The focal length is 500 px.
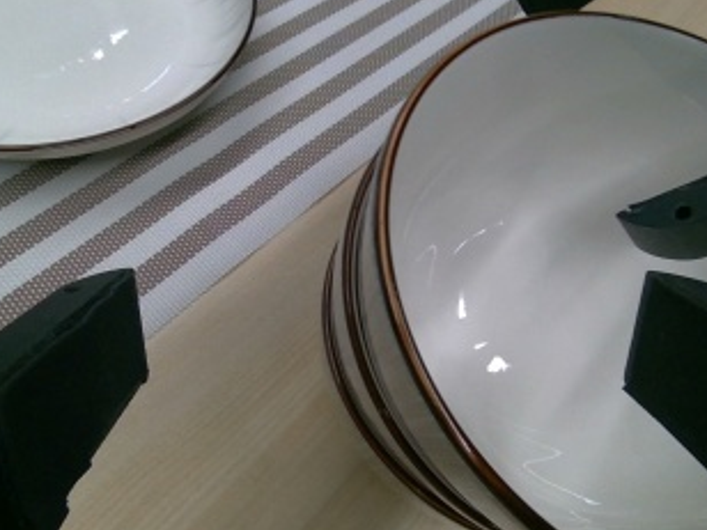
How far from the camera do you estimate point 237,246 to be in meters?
0.209

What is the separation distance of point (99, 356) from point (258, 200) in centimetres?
15.3

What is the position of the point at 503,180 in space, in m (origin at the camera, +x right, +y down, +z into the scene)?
(0.043, -0.024, 0.144)

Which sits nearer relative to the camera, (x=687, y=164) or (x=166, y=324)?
(x=687, y=164)

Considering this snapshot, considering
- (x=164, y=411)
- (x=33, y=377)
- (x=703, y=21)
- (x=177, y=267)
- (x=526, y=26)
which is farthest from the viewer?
(x=703, y=21)

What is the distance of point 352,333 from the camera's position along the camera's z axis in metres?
0.103

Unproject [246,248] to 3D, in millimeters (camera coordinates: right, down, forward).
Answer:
(-45, -7, 209)

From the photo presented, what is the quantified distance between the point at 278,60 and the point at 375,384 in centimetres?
21.2

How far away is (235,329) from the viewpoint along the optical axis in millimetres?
194

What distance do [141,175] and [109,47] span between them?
0.074 metres

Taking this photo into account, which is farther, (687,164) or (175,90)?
(175,90)

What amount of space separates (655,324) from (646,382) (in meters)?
0.010

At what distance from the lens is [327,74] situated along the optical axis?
0.857ft

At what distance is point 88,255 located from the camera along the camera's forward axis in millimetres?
195

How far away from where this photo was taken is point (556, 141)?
5.46 inches

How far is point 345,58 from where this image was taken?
26.9cm

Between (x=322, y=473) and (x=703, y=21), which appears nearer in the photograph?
(x=322, y=473)

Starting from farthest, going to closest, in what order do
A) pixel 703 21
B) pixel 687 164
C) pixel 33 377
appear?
pixel 703 21 > pixel 687 164 > pixel 33 377

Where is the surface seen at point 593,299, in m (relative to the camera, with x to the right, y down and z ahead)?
(0.075, 0.011, 0.158)

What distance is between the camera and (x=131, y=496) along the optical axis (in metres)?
0.163

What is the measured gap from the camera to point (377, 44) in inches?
10.94

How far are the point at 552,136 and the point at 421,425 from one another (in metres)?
0.093

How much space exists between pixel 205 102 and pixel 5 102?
3.34 inches
